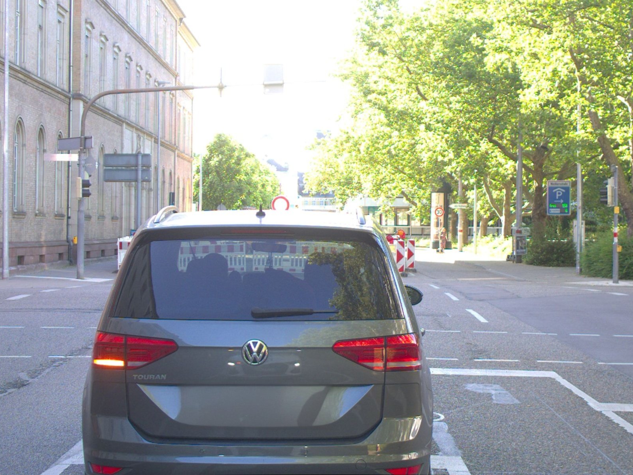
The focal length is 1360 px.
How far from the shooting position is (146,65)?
201 feet

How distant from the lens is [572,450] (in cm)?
957

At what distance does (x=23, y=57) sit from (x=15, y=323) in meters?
20.2

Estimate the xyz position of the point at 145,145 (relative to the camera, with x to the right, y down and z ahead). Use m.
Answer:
(-7.67, -4.12, 60.69)

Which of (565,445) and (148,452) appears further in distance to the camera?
(565,445)

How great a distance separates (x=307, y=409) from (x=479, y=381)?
7.61m

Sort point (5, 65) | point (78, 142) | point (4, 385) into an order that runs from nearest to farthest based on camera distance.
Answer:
point (4, 385) → point (5, 65) → point (78, 142)

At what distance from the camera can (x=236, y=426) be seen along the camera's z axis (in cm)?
608

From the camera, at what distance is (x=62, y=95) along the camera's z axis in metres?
44.4

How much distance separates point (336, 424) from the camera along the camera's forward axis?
6.12 metres

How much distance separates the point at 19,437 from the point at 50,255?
33.2m

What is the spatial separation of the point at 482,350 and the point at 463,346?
0.55 meters

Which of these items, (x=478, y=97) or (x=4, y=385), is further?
(x=478, y=97)

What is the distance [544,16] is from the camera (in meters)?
39.5

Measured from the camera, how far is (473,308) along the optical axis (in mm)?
24704

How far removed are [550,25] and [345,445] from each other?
1616 inches

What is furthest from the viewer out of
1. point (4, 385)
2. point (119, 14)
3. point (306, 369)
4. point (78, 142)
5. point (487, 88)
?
point (487, 88)

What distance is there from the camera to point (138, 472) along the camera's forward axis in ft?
20.0

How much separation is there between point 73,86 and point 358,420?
4191 cm

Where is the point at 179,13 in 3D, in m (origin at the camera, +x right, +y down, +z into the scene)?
(-7.35, -11.89, 72.49)

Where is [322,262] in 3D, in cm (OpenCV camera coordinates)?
(3, 12, 634)

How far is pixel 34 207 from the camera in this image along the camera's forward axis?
1607 inches

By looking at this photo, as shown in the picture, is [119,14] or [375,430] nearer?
[375,430]
